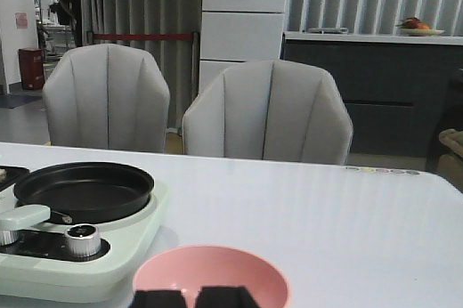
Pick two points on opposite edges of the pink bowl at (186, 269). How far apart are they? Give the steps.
True span ~ 13.0 cm
Edge pixels: (135, 274), (288, 288)
Apparent span = sqrt((288 - 135)**2 + (288 - 274)**2) = 154 px
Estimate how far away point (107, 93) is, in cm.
179.7
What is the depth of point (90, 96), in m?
1.77
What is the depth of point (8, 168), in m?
0.63
